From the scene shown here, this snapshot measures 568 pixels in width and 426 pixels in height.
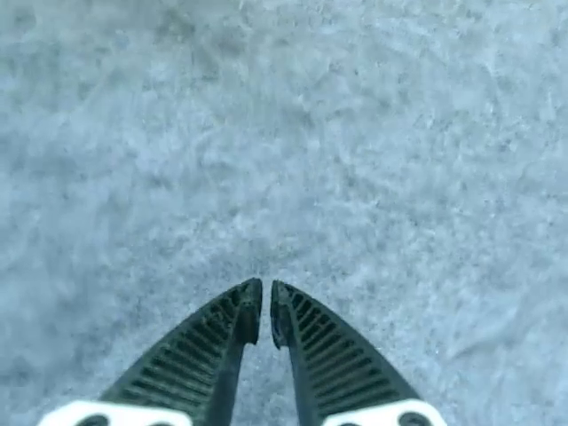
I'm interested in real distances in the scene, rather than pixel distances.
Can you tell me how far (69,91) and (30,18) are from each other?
3.6cm

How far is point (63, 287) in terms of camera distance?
13.4 cm

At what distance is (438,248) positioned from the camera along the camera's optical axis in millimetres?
142

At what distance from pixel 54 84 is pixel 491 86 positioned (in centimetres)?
16.5

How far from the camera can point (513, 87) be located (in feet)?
0.52

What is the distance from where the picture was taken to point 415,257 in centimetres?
14.1

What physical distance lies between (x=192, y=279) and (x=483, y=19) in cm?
15.3

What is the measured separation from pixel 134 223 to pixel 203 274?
0.03 meters

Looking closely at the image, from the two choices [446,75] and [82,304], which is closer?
[82,304]

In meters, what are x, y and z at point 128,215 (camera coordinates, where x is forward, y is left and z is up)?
(0.139, 0.057, -0.001)

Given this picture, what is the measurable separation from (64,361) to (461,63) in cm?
17.9

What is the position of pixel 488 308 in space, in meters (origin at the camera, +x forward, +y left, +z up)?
(0.139, -0.067, -0.033)

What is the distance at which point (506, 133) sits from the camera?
15.3cm

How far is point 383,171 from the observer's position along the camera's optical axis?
0.15 m

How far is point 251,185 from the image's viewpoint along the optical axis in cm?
14.4

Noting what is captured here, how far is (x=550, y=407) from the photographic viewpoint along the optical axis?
0.14 metres

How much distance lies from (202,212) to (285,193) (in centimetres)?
3.0

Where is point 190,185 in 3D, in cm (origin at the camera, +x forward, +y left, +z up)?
(14.3, 3.7, 1.0)

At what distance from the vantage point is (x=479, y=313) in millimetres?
138
